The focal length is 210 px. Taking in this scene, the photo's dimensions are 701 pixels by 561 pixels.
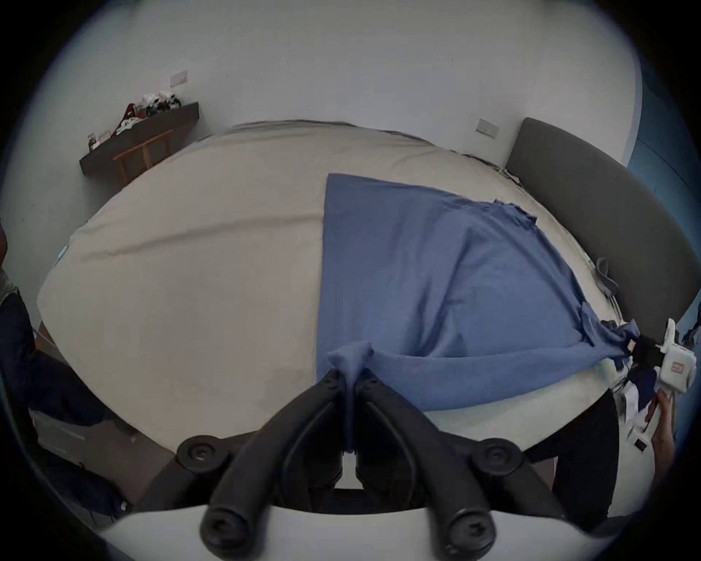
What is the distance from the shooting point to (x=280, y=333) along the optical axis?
0.191 meters

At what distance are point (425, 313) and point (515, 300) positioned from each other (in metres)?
0.182

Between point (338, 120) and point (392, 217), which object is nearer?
point (392, 217)

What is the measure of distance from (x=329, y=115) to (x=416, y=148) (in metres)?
0.617

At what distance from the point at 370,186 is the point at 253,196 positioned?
0.243 meters

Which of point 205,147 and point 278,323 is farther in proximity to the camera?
point 205,147

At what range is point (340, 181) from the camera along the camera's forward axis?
0.421 meters

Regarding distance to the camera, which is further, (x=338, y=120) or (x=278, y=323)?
(x=338, y=120)

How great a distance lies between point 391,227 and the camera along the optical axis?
0.328 metres

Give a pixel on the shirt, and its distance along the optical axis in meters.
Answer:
(436,272), 0.272 meters

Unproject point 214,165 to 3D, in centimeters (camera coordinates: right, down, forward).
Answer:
(-39.5, -33.7, 45.7)

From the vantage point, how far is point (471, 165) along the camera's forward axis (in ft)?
2.816

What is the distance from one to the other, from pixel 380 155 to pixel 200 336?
2.329 ft

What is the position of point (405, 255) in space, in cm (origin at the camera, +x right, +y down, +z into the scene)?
(7.8, -3.7, 28.8)

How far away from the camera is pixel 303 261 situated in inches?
10.08

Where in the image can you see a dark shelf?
[140,140]

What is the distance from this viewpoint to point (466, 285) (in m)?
0.268

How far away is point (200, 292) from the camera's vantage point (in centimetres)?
20.3

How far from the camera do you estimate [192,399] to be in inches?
5.20
